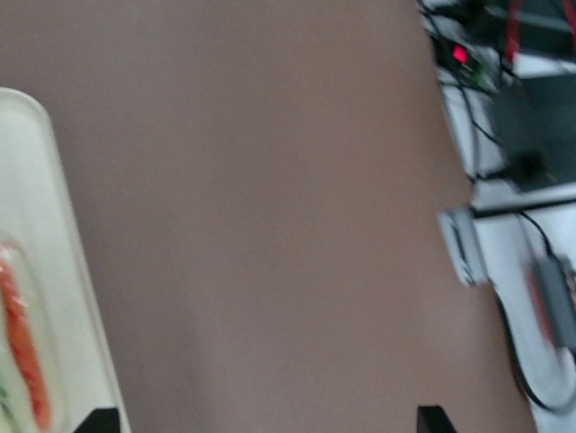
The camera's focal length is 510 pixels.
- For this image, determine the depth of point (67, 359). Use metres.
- 0.384 m
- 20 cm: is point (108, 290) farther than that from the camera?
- yes
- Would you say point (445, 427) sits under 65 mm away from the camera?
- no
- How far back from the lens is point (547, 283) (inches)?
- 20.0 in
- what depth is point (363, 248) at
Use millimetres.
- 483 mm
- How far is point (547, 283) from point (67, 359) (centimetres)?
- 45.4 cm
